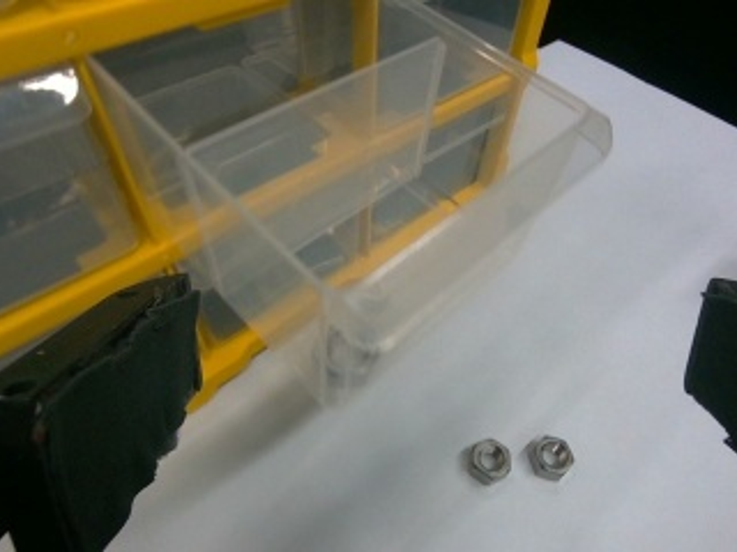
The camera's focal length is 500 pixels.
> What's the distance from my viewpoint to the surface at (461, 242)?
approx. 13.1 centimeters
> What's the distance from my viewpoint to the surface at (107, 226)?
approx. 19.7 centimeters
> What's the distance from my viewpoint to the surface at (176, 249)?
approx. 21.4 centimeters
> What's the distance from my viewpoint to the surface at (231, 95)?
approx. 22.0 centimeters
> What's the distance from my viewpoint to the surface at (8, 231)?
approx. 17.2 centimeters
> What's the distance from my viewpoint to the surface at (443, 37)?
approx. 19.5 centimeters
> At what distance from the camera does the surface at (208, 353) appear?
approx. 28.4 centimeters
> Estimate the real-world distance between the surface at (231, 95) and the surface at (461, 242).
approx. 14.1 centimeters
